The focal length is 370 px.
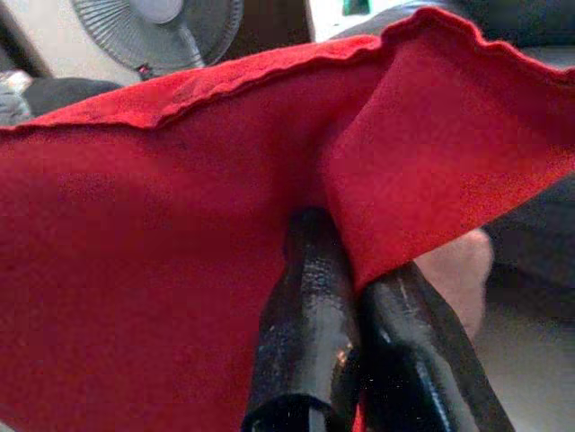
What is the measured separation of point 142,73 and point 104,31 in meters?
0.098

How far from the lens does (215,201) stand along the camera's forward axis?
93 millimetres

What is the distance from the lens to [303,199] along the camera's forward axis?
3.68 inches

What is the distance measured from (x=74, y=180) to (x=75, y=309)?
1.63 inches

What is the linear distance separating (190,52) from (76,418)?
0.773 metres

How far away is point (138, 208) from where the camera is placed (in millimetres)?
90

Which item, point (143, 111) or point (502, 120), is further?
point (143, 111)

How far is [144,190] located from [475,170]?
0.236 ft

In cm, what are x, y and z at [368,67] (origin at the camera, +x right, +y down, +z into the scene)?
(1.6, -2.7, 6.8)

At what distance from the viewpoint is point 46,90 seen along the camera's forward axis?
0.841 metres

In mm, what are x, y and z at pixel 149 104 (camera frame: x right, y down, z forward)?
(-32, -25, 84)

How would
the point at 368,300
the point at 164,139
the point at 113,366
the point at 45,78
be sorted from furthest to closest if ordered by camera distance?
1. the point at 45,78
2. the point at 113,366
3. the point at 164,139
4. the point at 368,300

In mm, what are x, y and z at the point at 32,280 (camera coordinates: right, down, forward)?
(-70, 19, 100)

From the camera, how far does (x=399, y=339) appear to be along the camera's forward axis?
55mm

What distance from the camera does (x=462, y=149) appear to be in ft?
0.209

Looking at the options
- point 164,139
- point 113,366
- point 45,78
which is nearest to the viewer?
point 164,139

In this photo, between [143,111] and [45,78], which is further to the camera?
[45,78]

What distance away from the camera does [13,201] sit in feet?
0.290

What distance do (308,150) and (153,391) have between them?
85mm

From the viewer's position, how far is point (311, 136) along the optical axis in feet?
0.257

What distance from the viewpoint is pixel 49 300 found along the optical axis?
0.103m

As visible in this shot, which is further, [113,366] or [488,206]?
[113,366]
